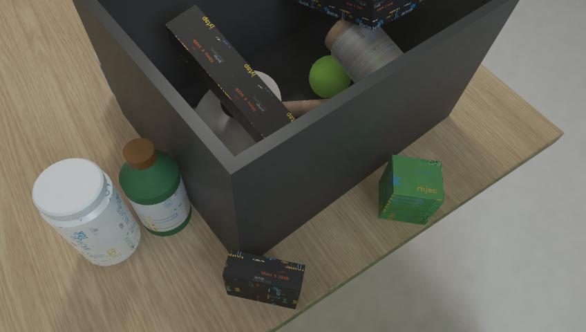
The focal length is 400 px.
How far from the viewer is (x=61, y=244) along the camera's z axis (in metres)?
0.482

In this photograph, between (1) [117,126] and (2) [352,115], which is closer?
(2) [352,115]

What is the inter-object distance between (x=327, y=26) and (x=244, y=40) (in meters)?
0.174

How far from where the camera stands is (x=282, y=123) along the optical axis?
0.451 m

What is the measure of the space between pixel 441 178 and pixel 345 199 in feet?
0.411

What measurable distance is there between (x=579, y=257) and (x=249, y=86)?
1.396 meters

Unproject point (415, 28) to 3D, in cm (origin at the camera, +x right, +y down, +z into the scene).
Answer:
(17.8, -19.9, 58.2)

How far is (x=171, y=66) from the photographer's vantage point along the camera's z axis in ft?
1.884

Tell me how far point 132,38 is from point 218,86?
14.5 cm

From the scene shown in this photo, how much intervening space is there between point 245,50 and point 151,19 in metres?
0.185

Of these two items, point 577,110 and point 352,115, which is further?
point 577,110

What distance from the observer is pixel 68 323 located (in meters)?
0.436

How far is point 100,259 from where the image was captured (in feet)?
1.464

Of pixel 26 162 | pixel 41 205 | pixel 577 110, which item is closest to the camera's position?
pixel 41 205

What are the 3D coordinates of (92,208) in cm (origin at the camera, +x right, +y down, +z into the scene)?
(-18.7, 4.0, 37.3)

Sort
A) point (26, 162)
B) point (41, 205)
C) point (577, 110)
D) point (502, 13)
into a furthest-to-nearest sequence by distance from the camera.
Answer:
point (577, 110) → point (26, 162) → point (502, 13) → point (41, 205)

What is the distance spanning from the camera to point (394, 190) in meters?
0.473

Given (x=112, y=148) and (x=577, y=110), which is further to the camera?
(x=577, y=110)

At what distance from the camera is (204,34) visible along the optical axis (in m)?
0.458

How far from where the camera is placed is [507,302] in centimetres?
123.9

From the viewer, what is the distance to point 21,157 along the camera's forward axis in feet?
1.780

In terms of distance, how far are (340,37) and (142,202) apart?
32.1 cm

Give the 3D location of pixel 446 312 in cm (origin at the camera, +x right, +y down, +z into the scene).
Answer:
(46.5, 44.2, 121.1)
